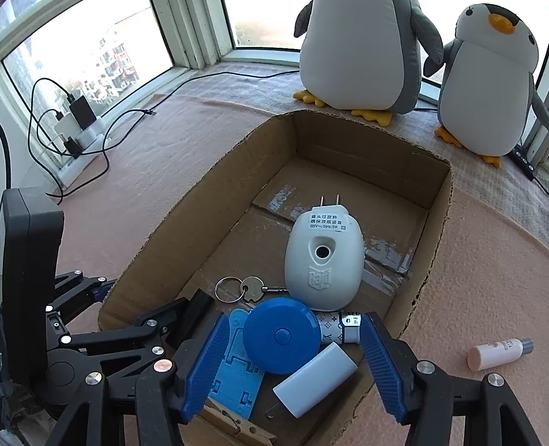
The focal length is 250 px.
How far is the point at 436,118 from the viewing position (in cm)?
30.4

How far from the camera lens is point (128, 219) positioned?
0.917 ft

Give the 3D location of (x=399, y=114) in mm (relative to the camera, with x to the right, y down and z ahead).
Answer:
(177, -164, 315)

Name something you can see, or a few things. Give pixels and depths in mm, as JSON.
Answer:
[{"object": "patterned tube", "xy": [340, 327], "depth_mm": 157}, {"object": "white Raid plug-in", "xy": [324, 265], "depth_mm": 149}, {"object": "pink bottle", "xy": [499, 353], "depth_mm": 115}, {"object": "white charger", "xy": [313, 378], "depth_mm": 120}, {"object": "blue round case", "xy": [283, 335], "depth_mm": 145}, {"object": "light-blue stand", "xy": [233, 380], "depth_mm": 146}]

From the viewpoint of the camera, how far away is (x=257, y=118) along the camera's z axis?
1.131ft

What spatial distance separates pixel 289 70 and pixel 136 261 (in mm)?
447

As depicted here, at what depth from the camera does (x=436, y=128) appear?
278 millimetres

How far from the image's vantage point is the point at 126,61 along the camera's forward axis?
17.01 inches

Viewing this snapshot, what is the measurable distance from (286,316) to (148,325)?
0.092 meters

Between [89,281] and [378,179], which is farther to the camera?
[378,179]

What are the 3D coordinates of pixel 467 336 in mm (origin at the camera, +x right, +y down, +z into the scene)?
(154, 87, 144)

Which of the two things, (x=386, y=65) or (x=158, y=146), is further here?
(x=158, y=146)

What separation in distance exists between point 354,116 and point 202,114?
239 mm

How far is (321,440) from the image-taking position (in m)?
0.099

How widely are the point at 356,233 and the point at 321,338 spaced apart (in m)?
0.074

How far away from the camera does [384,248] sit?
19.4 cm

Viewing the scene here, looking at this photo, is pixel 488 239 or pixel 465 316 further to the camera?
pixel 488 239

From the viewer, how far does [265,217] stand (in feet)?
0.774
